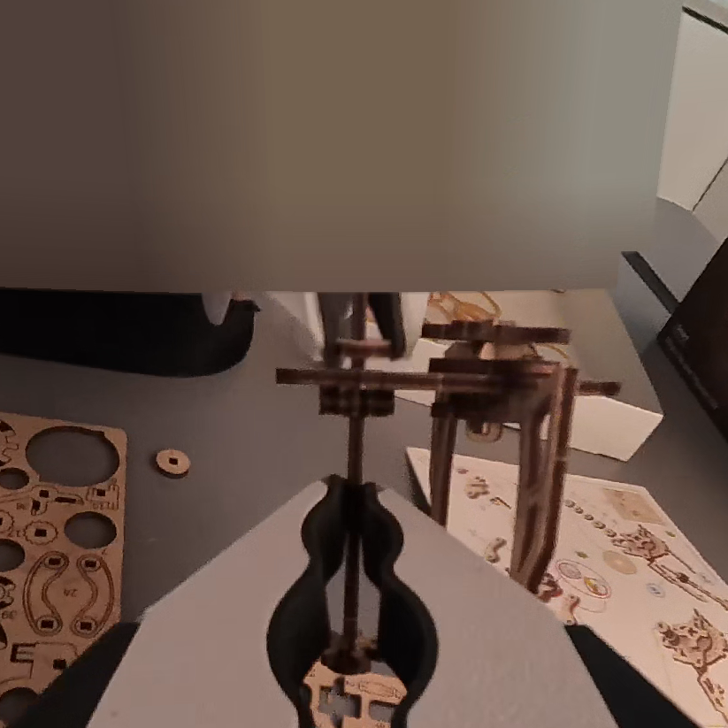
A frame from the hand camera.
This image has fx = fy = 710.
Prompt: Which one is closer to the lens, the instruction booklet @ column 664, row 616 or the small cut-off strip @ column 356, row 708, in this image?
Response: the small cut-off strip

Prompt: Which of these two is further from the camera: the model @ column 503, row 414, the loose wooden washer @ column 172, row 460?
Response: the loose wooden washer

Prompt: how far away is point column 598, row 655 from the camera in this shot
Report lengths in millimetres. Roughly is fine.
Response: 83 millimetres

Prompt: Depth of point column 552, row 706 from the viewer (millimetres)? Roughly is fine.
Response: 75 millimetres

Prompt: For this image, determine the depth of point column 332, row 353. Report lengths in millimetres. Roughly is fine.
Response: 139 millimetres

